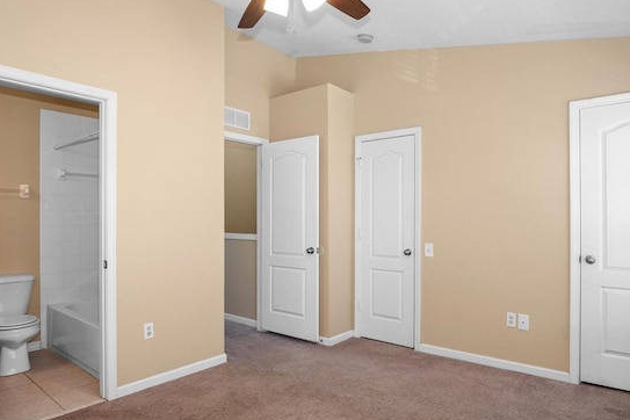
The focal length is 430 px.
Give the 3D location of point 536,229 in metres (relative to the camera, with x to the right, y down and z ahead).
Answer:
(1.76, 0.15, 3.40)

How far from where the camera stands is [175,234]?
131 inches

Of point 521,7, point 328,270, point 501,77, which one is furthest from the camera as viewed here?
point 328,270

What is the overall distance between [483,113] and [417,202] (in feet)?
3.17

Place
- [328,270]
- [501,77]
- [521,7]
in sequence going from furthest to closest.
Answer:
[328,270] > [501,77] > [521,7]

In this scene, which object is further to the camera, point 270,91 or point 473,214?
point 270,91

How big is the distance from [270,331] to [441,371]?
1.88 metres

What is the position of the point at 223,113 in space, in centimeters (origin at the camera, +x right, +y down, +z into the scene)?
(-78, -83, 372)

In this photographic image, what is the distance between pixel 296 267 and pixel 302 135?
1341 mm

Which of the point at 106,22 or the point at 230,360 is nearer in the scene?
the point at 106,22

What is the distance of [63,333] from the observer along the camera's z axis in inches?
153

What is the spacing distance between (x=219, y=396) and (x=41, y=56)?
8.05 ft

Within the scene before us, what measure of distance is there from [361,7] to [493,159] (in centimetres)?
190

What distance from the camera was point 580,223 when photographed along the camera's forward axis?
3216 mm

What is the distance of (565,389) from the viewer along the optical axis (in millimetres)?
3099

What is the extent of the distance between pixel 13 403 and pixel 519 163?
13.3ft

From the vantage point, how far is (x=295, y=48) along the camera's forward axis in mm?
4579

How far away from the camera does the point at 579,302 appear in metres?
3.21

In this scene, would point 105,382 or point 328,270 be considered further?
point 328,270

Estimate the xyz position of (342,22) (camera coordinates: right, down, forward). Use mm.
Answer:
(241, -1608, 3737)

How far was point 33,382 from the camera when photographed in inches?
128

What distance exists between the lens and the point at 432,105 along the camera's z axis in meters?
3.97

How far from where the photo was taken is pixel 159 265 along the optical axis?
127 inches
